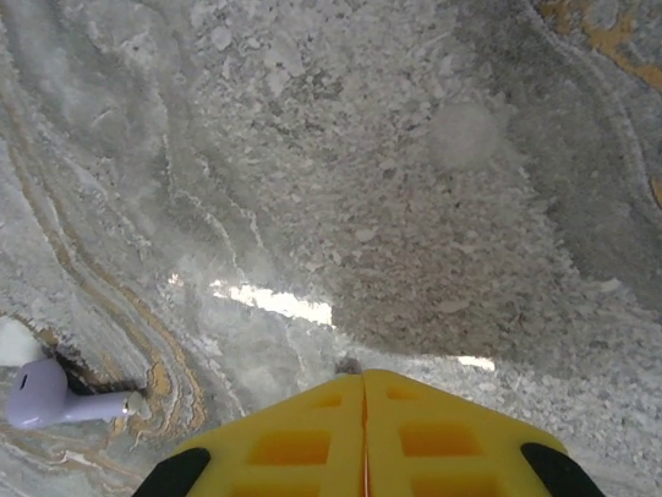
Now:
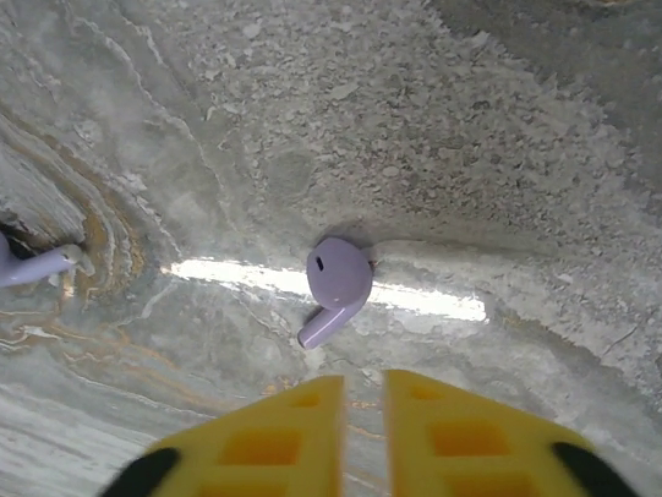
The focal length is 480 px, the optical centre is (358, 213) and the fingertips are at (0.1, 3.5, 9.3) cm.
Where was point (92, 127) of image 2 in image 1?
[175, 290]
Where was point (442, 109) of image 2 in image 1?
[555, 341]
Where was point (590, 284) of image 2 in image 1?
out of view
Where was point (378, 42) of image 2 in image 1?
[500, 269]
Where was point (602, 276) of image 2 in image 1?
out of view
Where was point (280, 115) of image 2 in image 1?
[379, 316]
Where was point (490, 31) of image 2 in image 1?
[623, 279]
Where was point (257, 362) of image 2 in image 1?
out of view
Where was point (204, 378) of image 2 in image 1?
out of view
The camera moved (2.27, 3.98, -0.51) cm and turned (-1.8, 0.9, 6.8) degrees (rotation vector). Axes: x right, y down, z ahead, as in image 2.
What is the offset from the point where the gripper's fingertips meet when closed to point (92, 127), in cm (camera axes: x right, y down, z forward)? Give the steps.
Same point in image 1: (175, 290)
Lens distortion: small
Without the rotation = (175, 290) rotated by (1.8, -0.9, -6.8) degrees = (177, 297)
Disparity in y = 297 - 127 = 170 px
Pixels from centre = 297 - 213 = 84 px
Depth = (focal length · move down - pixels from centre · move ahead) / disparity = (480 · 3.98 - 84 · (-0.51)) / 170 = (1910.4 - (-42.84)) / 170 = 1953.24 / 170 = 11.5 cm
Right of the camera = (x - centre x) · depth / focal length = (92 - 358) · 11.5 / 480 = -6.4 cm
Down from the camera = (y - centre y) · depth / focal length = (127 - 213) · 11.5 / 480 = -2.1 cm
Offset = (right, down, depth) - fingertips = (-6.4, -2.1, 11.5) - (0.1, 3.5, 9.3) = (-6.5, -5.6, 2.2) cm
Between the fingers? no
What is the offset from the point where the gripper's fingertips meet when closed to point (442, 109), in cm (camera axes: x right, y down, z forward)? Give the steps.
Same point in image 1: (555, 341)
Lens distortion: small
Without the rotation = (555, 341) rotated by (1.8, -0.9, -6.8) degrees = (558, 301)
Disparity in y = 301 - 109 = 192 px
Pixels from centre = 301 - 213 = 88 px
Depth = (focal length · move down - pixels from centre · move ahead) / disparity = (480 · 3.98 - 88 · (-0.51)) / 192 = (1910.4 - (-44.88)) / 192 = 1955.28 / 192 = 10.2 cm
Right of the camera = (x - centre x) · depth / focal length = (442 - 358) · 10.2 / 480 = 1.8 cm
Down from the camera = (y - centre y) · depth / focal length = (109 - 213) · 10.2 / 480 = -2.2 cm
Offset = (right, down, depth) - fingertips = (1.8, -2.2, 10.2) - (0.1, 3.5, 9.3) = (1.7, -5.7, 0.9) cm
Between the fingers? no
